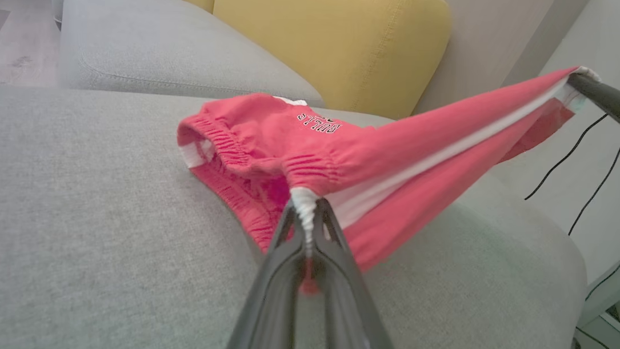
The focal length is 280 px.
At what distance from the camera does pixel column 134, row 226 appear (cm)? 16.4
At what distance from the camera does pixel column 387, row 181 appear (cm)? 12.2
At what distance from the camera does pixel column 162, row 18 appear (cm)? 73.2
At what distance from the camera does pixel column 127, row 25 appear (cm)? 61.0
At what distance from the camera does pixel column 485, row 292 appear (cm)? 24.7
At what distance from the camera does pixel column 144, row 4 appear (cm)? 81.8
